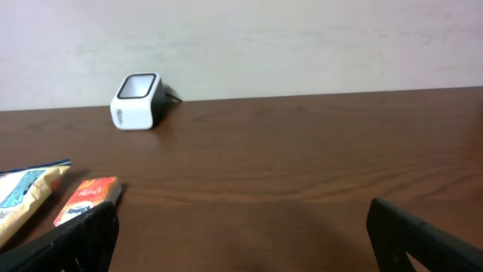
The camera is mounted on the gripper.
Query: teleop check: sideways distance from claw to the scanner?
Result: Left: 207 mm.
Query: Along the gripper's axis, how far is the snack bag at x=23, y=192 ahead of the jaws?
Result: About 180 mm.
Query: How far in the gripper's pointing direction does the scanner lie beyond the fingertips?
Result: About 391 mm.
